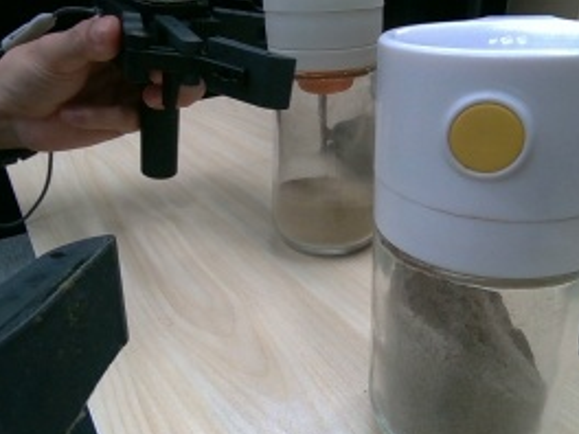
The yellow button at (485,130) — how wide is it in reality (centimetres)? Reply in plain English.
A gripper closing on the yellow button at (485,130) needs an opening of about 1.5 centimetres.
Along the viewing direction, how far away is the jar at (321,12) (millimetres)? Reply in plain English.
The jar at (321,12) has a depth from the camera of 221 millimetres.
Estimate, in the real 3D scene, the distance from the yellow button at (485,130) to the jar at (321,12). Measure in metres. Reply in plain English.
The segment joining the yellow button at (485,130) and the jar at (321,12) has a length of 0.146 metres.
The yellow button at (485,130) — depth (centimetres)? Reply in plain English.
In this image, the depth of the yellow button at (485,130) is roughly 10.0 centimetres.
